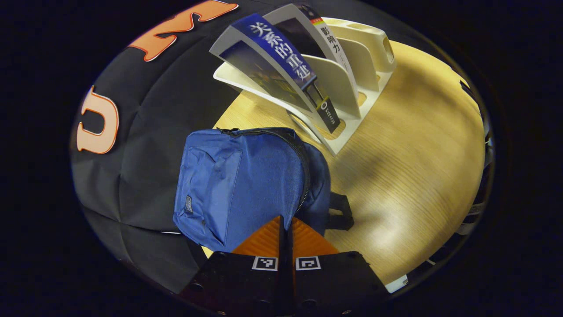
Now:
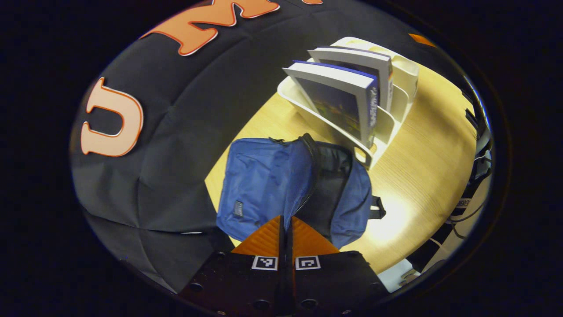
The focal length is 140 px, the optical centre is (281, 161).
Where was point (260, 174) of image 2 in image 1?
[206, 167]
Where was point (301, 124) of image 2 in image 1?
[261, 113]
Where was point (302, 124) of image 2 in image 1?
[263, 112]
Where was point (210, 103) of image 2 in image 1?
[174, 100]
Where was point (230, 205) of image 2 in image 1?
[183, 200]
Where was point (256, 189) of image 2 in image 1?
[202, 183]
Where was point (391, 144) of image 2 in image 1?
[366, 117]
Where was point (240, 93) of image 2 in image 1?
[204, 88]
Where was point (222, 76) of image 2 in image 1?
[184, 74]
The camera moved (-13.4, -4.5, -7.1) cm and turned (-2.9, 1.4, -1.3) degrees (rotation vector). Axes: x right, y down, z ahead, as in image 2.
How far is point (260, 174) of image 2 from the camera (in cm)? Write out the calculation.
Same point in image 1: (206, 167)
Lens distortion: too large to triangulate
Estimated depth ≈ 37.8 cm
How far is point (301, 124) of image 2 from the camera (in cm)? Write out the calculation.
Same point in image 1: (261, 113)
Lens distortion: too large to triangulate
Estimated depth ≈ 46.1 cm
